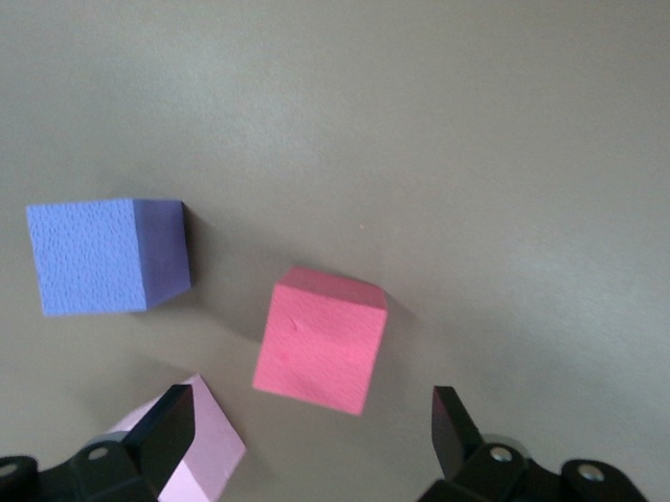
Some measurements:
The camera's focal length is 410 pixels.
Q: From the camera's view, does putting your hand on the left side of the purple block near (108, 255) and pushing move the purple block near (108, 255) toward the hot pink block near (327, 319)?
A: yes
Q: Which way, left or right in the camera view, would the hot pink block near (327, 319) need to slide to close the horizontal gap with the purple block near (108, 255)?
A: left
